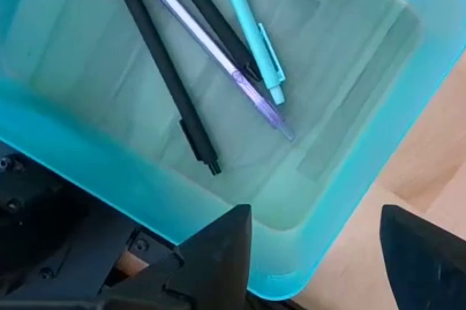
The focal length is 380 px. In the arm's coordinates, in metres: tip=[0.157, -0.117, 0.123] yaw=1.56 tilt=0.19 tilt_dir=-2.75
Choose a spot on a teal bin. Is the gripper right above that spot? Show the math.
Teal bin: pixel (36, 62)
Going straight down, the gripper lands at: (320, 151)
Offset right in the picture ≈ -0.192 m
Offset up in the picture ≈ 0.059 m
Picture right, in the arm's axes = (cos(yaw), sin(yaw)) = (cos(1.56), sin(1.56)) = (0.011, 1.000)
Picture up, in the arm's axes = (-sin(yaw), cos(yaw)) = (-1.000, 0.011)
Move = offset right × picture right + offset up × picture up = -0.192 × (0.011, 1.000) + 0.059 × (-1.000, 0.011) = (-0.061, -0.191) m
New position = tip + move = (0.157, -0.117) + (-0.061, -0.191) = (0.096, -0.308) m
Distance to move = √((-0.061)² + (-0.191)²) = 0.201 m
Lined up (within 0.02 m)? 0.201 ≥ 0.02, so no
